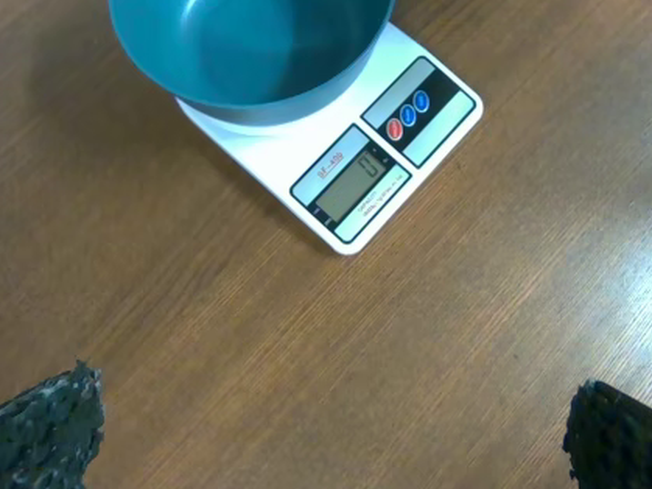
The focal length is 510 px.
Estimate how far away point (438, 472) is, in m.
0.318
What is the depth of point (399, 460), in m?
0.320
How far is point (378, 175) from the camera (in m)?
0.350
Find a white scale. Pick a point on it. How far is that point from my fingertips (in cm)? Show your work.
Where the fingertips would meet: pixel (338, 404), depth ≈ 9.5 cm
White scale: pixel (344, 161), depth ≈ 35.0 cm
Ahead = object depth − fingertip depth = 35.0 − 9.5 = 25.5 cm
Right of the fingertips ≈ 0.2 cm
Down from the fingertips ≈ -7.8 cm
Total distance = √(ahead² + right² + down²) = √(25.5² + 0.2² + (-7.8)²) = 26.7 cm
